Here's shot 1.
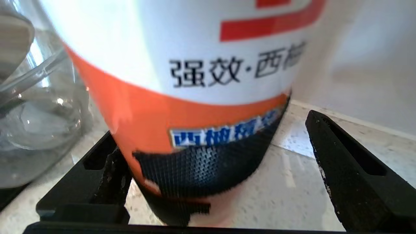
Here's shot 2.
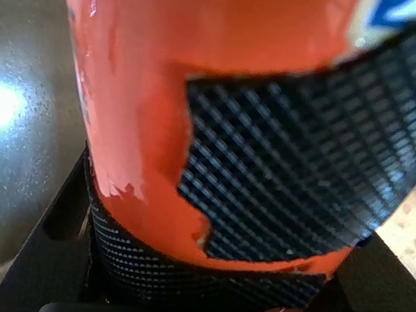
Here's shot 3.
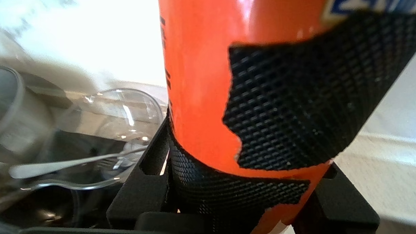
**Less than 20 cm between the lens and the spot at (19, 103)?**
no

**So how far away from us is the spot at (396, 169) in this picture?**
The spot at (396, 169) sits about 35.2 cm away.

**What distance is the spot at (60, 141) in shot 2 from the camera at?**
That's 49.5 cm.

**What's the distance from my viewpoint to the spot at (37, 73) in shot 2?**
Maybe 43.7 cm.

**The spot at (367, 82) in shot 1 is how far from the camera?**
I'd say 15.8 cm.

